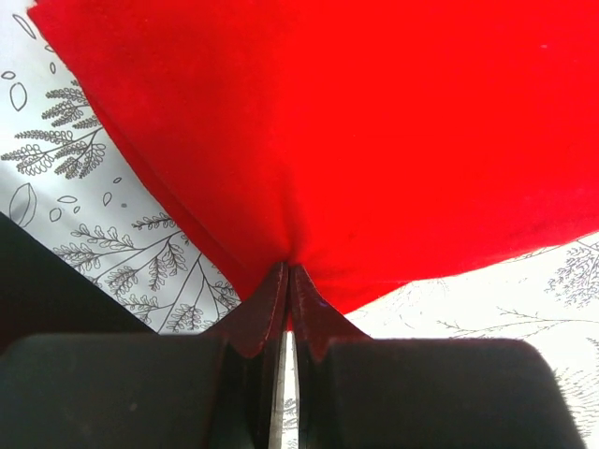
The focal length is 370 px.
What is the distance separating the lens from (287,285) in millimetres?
119

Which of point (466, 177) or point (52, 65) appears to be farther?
point (466, 177)

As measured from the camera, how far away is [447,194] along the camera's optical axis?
13.5cm

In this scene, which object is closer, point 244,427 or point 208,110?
point 244,427

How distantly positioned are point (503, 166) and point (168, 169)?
0.118 metres

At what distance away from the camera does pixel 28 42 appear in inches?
4.16

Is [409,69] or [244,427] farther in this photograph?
[409,69]

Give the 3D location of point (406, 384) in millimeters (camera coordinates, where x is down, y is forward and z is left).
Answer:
(13, 31, -10)

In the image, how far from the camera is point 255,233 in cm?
13.9

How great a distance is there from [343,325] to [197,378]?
5.7 centimetres

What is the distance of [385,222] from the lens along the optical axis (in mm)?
139

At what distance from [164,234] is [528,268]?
0.503 feet

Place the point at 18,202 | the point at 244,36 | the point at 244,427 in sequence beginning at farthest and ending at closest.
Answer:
the point at 18,202 → the point at 244,36 → the point at 244,427

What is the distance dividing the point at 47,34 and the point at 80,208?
57mm

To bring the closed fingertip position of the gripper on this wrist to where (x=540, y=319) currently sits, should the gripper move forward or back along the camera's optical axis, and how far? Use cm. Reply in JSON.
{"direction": "forward", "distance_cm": 2.5}

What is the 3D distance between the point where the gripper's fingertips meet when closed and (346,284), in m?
0.026

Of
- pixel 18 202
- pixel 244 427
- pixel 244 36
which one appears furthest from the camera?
pixel 18 202

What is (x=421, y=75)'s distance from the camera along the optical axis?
11.4 cm

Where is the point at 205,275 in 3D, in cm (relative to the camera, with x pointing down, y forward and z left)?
(2.0, 15.2, 3.6)

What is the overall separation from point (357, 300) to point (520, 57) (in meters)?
0.107

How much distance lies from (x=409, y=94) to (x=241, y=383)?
106 mm

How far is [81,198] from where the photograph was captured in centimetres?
13.2

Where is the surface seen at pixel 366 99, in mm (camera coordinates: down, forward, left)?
(-41, 118, -24)

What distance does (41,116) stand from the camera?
0.117 m

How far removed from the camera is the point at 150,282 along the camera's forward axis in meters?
0.153

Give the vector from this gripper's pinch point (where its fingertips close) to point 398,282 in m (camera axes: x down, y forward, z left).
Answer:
(0.006, 0.008, -0.047)

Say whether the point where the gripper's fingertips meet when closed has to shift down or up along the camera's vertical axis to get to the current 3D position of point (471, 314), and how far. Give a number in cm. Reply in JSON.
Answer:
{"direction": "down", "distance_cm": 2.3}
